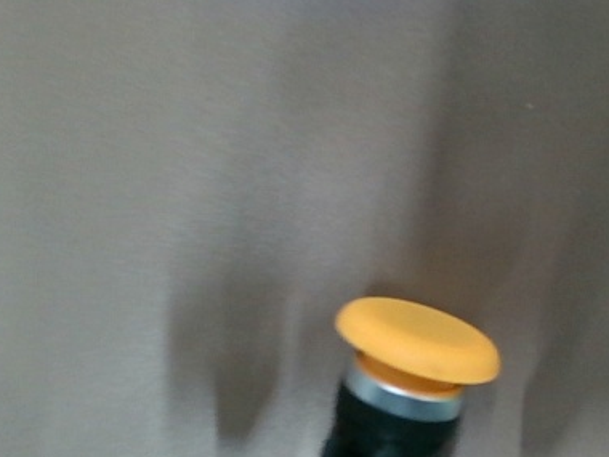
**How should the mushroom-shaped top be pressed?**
Straight down, gently, on its center.

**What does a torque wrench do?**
It tightens a bolt or nut to a chosen amount of turning force.

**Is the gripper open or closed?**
Can't tell; no gripper is clearly visible.

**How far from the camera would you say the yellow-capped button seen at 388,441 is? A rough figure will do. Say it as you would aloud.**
thirteen centimetres

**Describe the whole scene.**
A rounded yellow-orange cap sits on a black body with a silvery ring between them, near the bottom of the view. Behind it is a plain grey surface with soft, blurry shadows.

